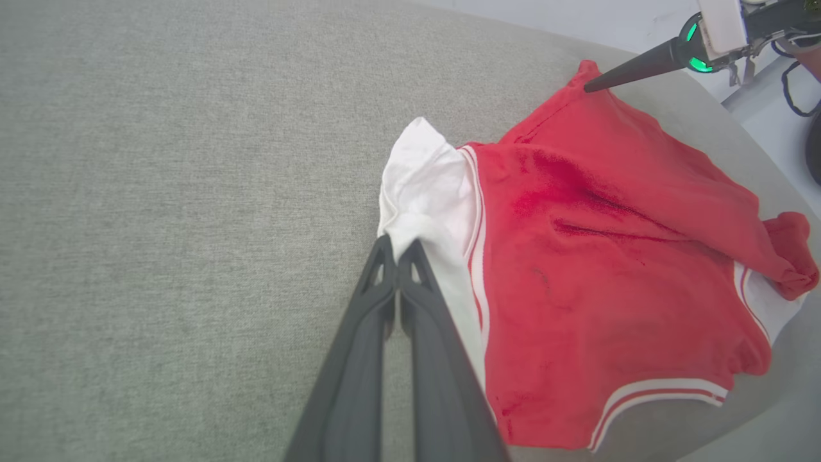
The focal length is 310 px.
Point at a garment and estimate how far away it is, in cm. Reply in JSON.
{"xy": [609, 269], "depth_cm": 22.5}
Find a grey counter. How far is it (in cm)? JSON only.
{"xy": [161, 193], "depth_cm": 16.9}
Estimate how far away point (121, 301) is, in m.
0.143
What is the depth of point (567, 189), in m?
0.237
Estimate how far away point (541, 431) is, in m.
0.158
